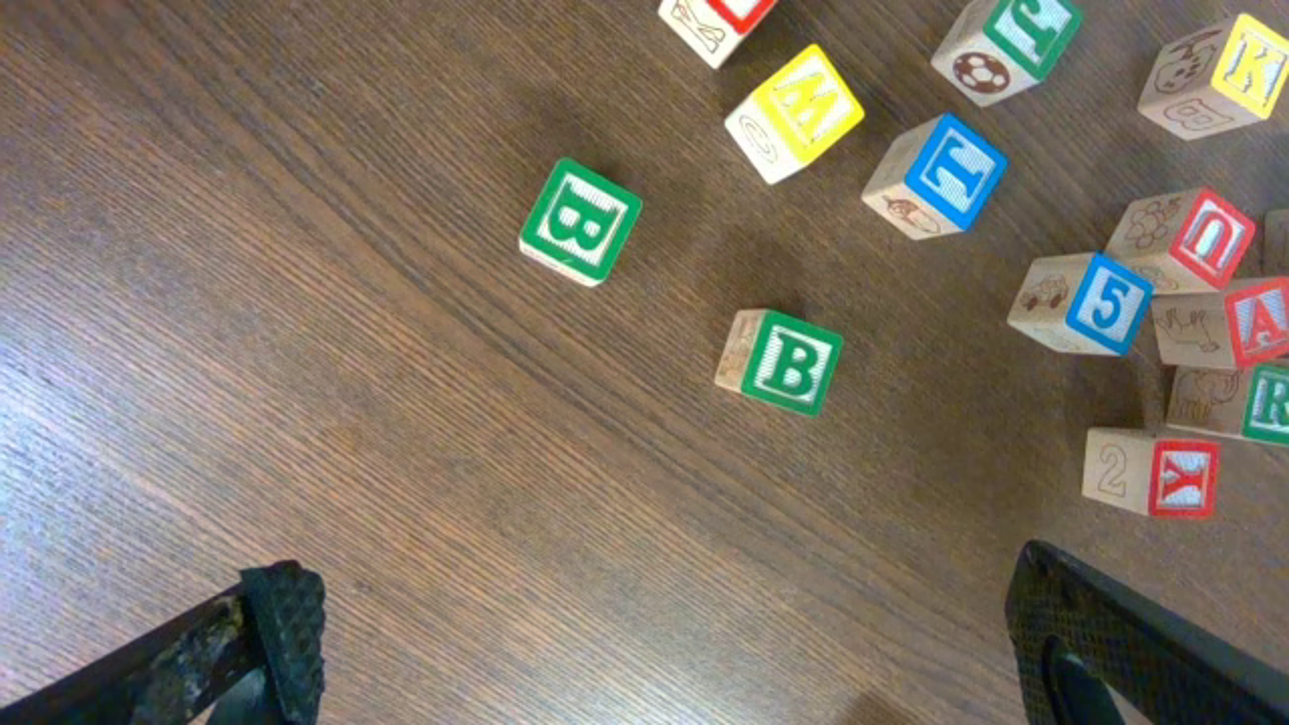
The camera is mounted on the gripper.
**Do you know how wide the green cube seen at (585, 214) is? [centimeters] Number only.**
2.9

